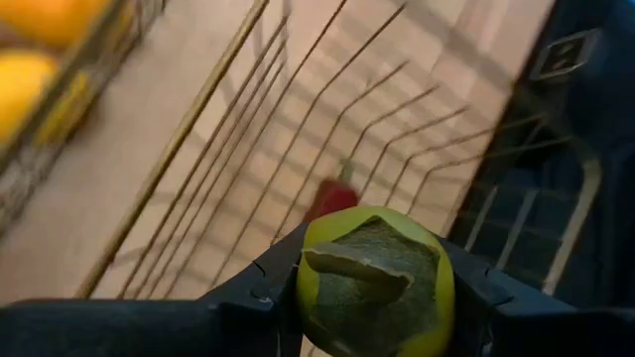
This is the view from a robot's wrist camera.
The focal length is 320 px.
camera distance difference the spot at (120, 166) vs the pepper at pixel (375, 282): 0.17 m
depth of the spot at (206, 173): 0.25 m
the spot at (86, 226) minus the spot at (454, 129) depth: -0.09 m
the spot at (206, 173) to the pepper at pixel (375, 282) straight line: 0.21 m
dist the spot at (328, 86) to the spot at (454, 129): 0.13 m
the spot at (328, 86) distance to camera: 0.28 m
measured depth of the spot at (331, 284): 0.07 m
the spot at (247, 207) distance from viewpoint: 0.26 m
